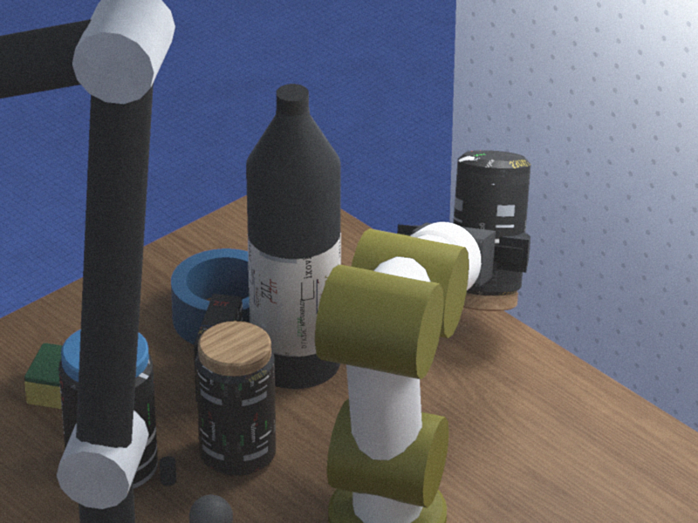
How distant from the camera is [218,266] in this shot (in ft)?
8.690

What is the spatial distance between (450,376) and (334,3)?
2172mm

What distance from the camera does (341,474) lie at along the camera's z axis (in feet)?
7.541

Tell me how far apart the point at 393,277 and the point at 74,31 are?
0.398 meters

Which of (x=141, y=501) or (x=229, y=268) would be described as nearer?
(x=141, y=501)

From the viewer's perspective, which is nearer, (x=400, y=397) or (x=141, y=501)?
(x=400, y=397)

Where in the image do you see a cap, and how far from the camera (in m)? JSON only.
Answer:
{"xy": [167, 471], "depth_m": 2.422}

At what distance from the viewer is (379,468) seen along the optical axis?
89.95 inches

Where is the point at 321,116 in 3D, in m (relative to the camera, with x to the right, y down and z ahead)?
(-0.045, -0.240, 4.362)

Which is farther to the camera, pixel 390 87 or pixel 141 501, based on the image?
pixel 390 87

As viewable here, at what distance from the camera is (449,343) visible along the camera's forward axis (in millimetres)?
2607

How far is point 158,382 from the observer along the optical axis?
2.557 m

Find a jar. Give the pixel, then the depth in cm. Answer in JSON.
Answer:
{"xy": [236, 398], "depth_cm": 238.3}

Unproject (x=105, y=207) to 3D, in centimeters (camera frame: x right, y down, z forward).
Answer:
(-18.5, -4.1, 199.7)

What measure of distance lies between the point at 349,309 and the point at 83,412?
0.233 metres

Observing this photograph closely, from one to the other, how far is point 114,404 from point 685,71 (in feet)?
2.795

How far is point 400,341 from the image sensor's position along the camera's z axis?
7.075 feet

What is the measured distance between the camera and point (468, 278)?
93.37 inches

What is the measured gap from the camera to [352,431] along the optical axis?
7.499 feet
